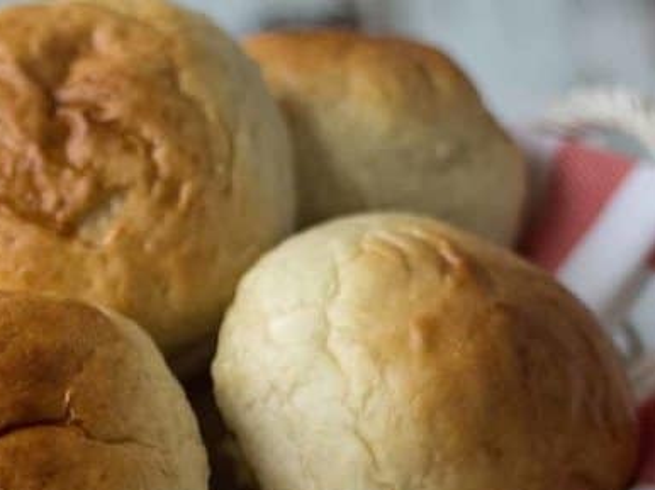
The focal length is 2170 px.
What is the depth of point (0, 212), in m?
0.436
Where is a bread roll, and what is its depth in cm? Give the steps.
Pixel: (416, 404)
Edge pixels: (219, 339), (630, 472)
Size in pixels = √((630 - 219)² + (472 - 339)²) = 432 px
Actual size ≈ 8.0 cm
Distance = focal length · actual size / size in pixels = 2170 · 8.0 / 432 = 40.2 cm
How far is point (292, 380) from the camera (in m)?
0.404
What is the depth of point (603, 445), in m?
0.409
